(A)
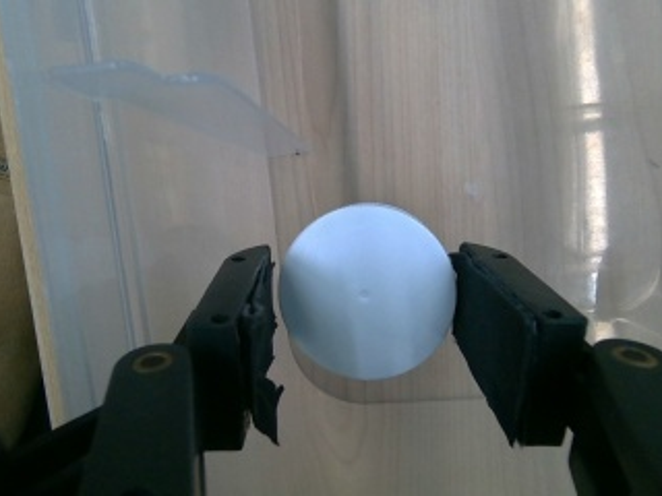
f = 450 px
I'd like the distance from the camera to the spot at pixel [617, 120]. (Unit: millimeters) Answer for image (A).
145 mm
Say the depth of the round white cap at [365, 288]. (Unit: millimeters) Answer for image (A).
85 mm
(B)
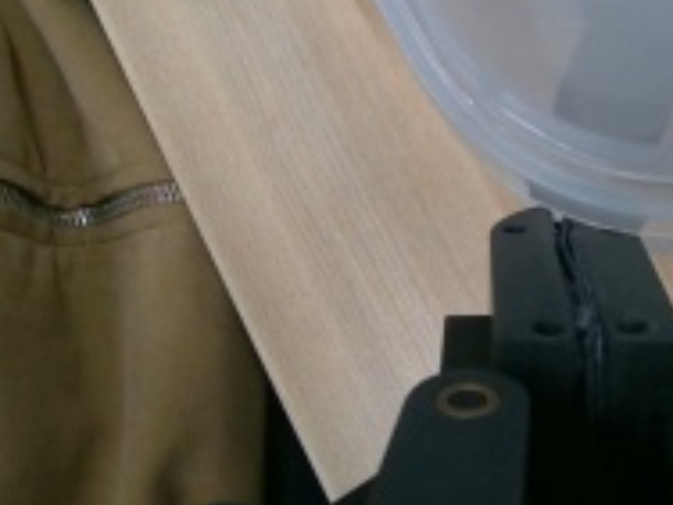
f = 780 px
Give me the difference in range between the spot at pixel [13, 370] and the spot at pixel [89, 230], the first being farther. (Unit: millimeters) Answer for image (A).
55 mm
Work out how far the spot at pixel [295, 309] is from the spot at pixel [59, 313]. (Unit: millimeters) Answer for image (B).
87 mm
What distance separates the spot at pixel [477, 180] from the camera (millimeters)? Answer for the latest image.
212 mm
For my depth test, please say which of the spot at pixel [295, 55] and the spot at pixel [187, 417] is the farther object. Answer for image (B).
the spot at pixel [187, 417]
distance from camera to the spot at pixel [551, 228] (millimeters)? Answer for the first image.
150 mm
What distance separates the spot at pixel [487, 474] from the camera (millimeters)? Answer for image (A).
162 mm
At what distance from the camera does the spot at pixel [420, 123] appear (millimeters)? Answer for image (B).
219 mm
